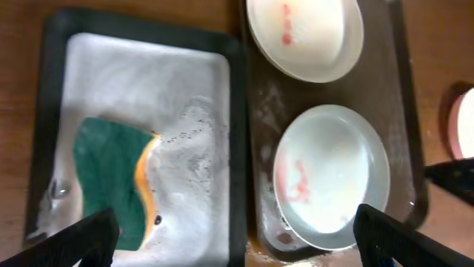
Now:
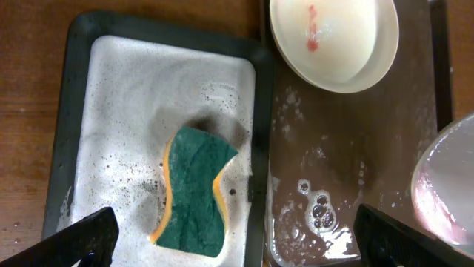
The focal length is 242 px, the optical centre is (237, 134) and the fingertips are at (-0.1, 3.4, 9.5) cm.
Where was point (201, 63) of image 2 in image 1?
[178, 59]
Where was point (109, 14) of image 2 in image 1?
[85, 11]
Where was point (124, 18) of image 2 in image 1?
[99, 15]
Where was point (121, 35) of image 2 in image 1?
[97, 32]
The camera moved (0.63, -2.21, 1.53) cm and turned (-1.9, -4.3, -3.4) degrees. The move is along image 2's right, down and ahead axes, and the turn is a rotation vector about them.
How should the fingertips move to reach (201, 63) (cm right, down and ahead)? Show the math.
Match in image 1: (178, 59)
Lens distortion: small
Corrected for the turn = (178, 59) rotated by (1.9, 4.3, 3.4) degrees = (201, 48)
Shift in y = 48 - 63 = -15 px
Pixels from centre = 48 - 134 = -86 px
Depth = (focal length * move down - pixels from centre * move ahead) / shift = (242 * (-2.21) - (-86) * 1.53) / (-15) = (-534.82 - (-131.58)) / (-15) = -403.24 / (-15) = 26.9 cm
Right of the camera = (x - centre x) * depth / focal length = (201 - 237) * 26.9 / 242 = -4.0 cm
Down from the camera = (y - centre y) * depth / focal length = (63 - 134) * 26.9 / 242 = -7.9 cm
From the fingertips = (right, down, depth) - fingertips = (-4.0, -7.9, 26.9) - (-0.1, 3.4, 9.5) = (-3.9, -11.3, 17.4) cm
Between the fingers? no
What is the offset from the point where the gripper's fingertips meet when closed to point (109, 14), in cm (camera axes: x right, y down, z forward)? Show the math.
Match in image 1: (85, 11)
Lens distortion: small, but there's too little parallax to triangulate reliably
Estimated depth ≈ 22.1 cm
Right of the camera ≈ -11.9 cm
Down from the camera ≈ -11.1 cm
From the fingertips = (right, down, depth) - fingertips = (-11.9, -11.1, 22.1) - (-0.1, 3.4, 9.5) = (-11.8, -14.5, 12.6) cm
Between the fingers? no
